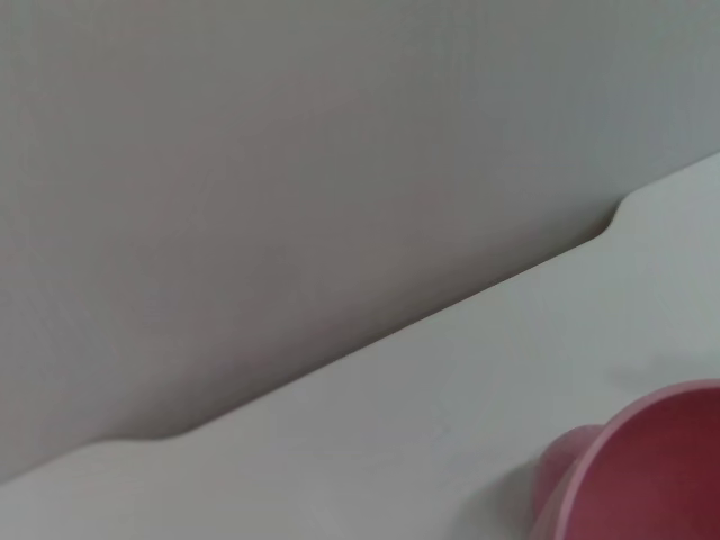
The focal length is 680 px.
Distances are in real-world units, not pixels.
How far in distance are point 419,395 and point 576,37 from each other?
22.4 cm

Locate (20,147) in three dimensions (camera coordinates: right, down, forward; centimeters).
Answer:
(-12.5, -4.7, 26.1)

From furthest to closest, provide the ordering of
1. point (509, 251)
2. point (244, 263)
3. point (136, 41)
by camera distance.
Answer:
point (509, 251)
point (244, 263)
point (136, 41)

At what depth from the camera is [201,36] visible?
27.1 cm

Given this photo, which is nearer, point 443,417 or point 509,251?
point 443,417

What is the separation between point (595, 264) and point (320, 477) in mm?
235

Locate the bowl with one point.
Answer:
[653,474]

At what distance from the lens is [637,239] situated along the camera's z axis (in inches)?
18.77

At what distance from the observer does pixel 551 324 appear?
0.426 metres

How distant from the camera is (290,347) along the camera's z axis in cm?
42.2

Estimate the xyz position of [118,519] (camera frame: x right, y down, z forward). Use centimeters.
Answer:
(-11.9, 12.6, 35.3)

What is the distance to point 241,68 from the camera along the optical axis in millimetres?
288

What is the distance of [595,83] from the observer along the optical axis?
42.5 cm

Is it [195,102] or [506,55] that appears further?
[506,55]

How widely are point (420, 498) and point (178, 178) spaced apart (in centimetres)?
19.6

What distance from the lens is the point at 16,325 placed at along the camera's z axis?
30.9 centimetres

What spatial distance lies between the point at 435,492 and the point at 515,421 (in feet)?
0.202

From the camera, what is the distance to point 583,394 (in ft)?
1.264
